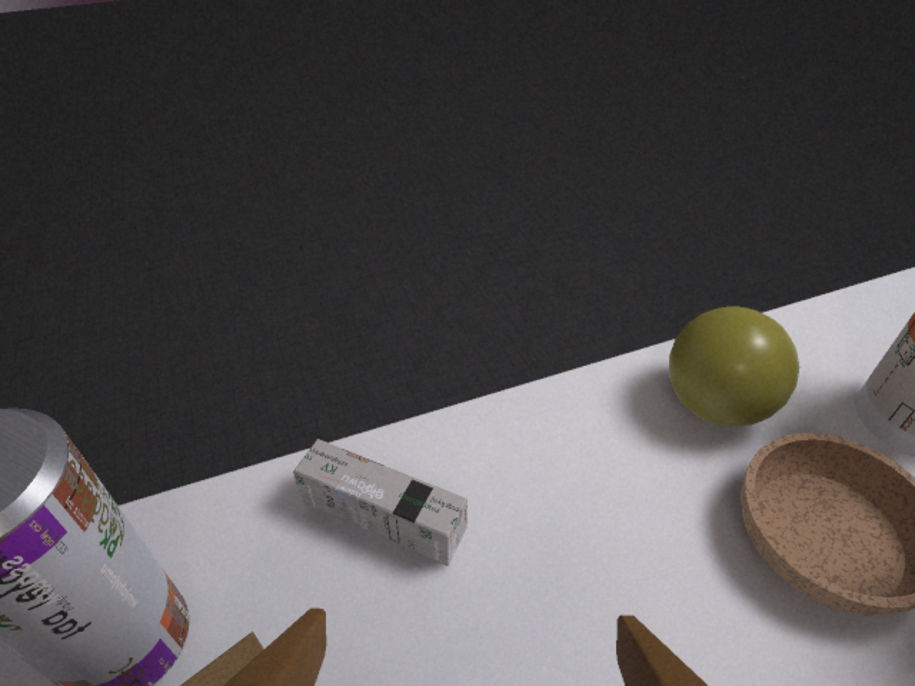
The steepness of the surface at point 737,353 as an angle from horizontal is 36°.
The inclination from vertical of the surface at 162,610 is 0°.
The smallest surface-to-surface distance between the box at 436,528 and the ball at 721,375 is 5.4 in.
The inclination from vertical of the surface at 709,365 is 34°.
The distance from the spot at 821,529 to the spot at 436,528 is 7.6 in.
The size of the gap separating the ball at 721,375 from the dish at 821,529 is 0.5 in.
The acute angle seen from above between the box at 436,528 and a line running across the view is 24°.
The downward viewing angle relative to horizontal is 45°.
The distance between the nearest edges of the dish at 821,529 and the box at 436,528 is 5.2 in.
